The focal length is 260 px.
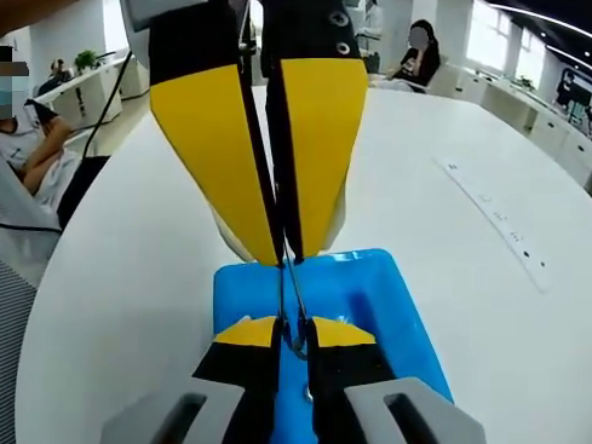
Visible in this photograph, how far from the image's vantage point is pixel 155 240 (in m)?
0.241

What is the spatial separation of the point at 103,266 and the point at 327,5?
0.282 metres

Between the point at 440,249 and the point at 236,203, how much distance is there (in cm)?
25.5

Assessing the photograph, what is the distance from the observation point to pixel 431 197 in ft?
1.013

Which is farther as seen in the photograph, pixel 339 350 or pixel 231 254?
pixel 231 254

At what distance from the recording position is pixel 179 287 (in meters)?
0.204

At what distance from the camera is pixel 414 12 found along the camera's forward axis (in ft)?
8.781

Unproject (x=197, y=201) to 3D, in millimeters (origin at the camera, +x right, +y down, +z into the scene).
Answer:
(-117, -23, 289)

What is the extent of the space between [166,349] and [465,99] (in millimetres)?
3509

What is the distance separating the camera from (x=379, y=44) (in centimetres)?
314.7

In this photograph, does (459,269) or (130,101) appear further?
(130,101)

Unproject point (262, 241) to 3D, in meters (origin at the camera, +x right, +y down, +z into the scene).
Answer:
(-0.008, 0.005, 0.059)

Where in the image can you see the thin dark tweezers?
(285, 271)

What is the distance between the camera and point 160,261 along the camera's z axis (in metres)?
0.222

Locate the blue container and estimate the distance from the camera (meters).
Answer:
(356,283), 0.194 meters

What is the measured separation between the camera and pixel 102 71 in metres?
2.075

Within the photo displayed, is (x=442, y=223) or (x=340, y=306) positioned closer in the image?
(x=340, y=306)

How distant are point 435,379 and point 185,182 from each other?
1.105 ft

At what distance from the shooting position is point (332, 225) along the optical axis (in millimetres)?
63
